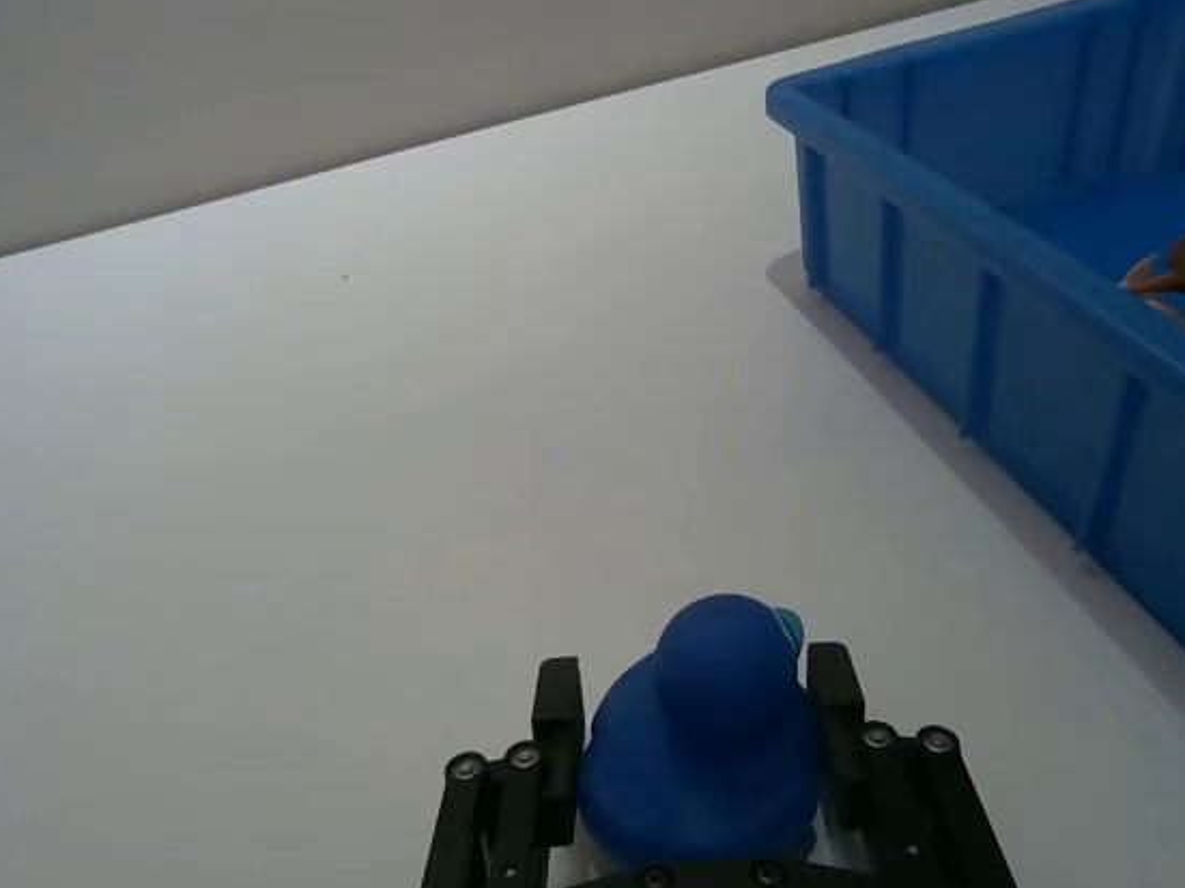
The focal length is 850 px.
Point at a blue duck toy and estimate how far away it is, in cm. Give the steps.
Location: (700, 760)
Edges: (591, 733), (814, 724)
Apparent size = √((814 - 591)² + (733 - 724)²) = 223 px
Physical size ≈ 4.2 cm
Distance = focal length × physical size / apparent size = 850 × 4.2 / 223 = 16.0 cm
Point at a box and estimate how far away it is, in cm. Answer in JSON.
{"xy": [968, 59], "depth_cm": 28.0}
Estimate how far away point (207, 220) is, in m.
0.395
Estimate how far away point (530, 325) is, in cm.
30.1
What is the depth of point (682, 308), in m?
0.301
